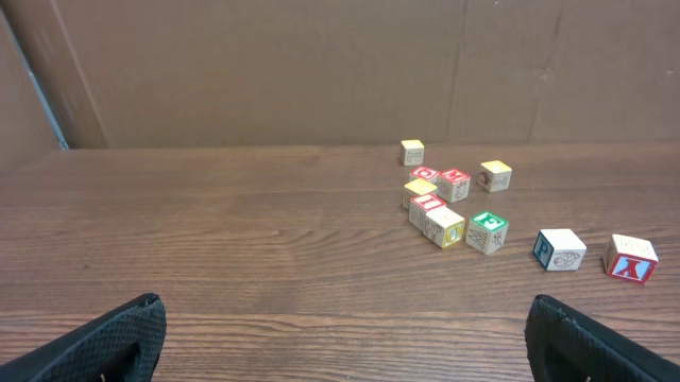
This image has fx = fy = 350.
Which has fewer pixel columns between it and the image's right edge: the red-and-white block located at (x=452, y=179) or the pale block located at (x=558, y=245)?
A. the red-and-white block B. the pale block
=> B
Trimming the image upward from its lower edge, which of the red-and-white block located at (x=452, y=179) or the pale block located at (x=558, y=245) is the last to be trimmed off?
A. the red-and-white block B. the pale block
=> A
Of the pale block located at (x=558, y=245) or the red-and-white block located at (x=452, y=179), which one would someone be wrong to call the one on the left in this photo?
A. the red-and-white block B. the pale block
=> B
